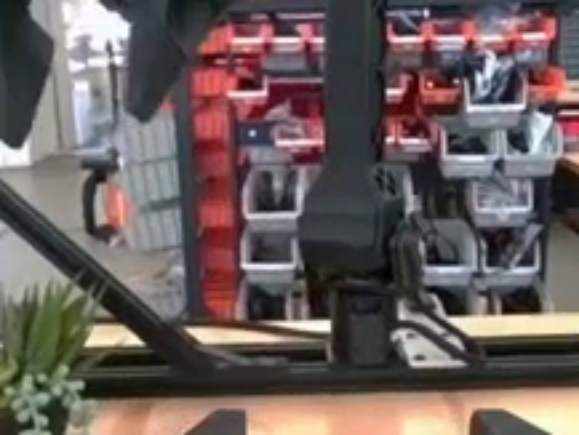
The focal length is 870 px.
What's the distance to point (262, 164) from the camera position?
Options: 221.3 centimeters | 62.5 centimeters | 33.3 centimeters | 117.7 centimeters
221.3 centimeters

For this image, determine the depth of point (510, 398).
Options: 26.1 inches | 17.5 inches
26.1 inches

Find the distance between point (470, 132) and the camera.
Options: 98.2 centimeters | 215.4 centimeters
215.4 centimeters

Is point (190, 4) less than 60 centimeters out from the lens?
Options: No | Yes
Yes

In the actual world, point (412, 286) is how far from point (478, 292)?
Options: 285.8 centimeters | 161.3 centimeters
161.3 centimeters

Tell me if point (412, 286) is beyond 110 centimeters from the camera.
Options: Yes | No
No

